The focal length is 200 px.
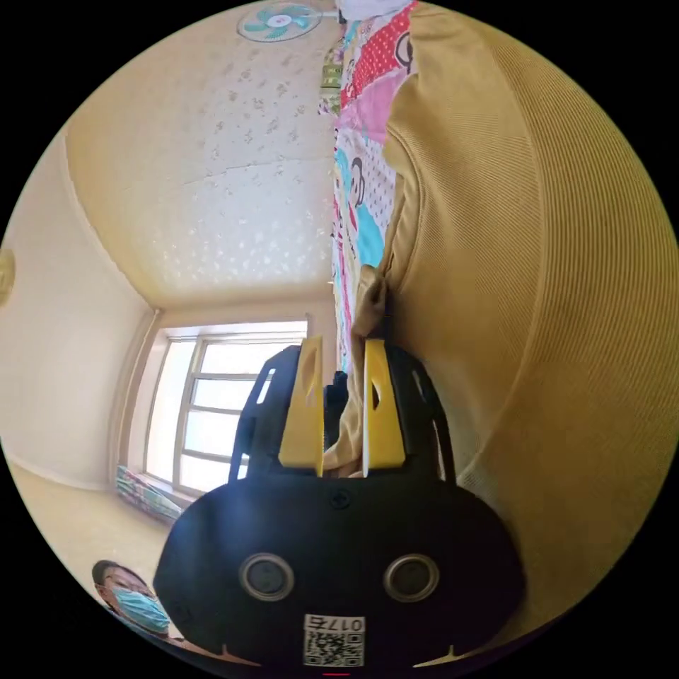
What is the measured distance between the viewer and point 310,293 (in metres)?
2.189

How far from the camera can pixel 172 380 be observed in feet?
6.335

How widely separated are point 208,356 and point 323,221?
197.6 cm

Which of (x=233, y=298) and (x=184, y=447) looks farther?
(x=233, y=298)

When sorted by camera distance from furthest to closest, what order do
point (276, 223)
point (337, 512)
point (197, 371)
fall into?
1. point (197, 371)
2. point (276, 223)
3. point (337, 512)

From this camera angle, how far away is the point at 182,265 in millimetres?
1614

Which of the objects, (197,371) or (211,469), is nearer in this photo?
(211,469)

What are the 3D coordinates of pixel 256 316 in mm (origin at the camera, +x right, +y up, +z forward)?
(-936, 333, 2137)

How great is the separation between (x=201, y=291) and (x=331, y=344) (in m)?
1.672

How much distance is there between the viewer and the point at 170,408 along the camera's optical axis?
1.757 meters

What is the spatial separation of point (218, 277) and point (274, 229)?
878 millimetres

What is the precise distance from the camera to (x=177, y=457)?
1.483 metres

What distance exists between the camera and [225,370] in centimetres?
202.9

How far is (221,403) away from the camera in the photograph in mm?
1832

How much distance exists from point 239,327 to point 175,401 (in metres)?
1.204

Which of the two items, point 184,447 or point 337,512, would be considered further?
point 184,447

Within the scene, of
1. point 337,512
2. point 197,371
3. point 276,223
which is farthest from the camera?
point 197,371

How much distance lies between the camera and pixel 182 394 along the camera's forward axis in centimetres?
185.3

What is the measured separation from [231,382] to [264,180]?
191.6 cm

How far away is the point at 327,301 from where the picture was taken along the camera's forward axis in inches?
85.45

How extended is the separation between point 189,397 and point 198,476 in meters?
0.866

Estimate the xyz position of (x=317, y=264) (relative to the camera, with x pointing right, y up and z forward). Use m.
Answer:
(-0.207, 0.789, 1.840)

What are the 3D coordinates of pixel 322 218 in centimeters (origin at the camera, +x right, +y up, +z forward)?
(-12.5, 101.7, 140.4)
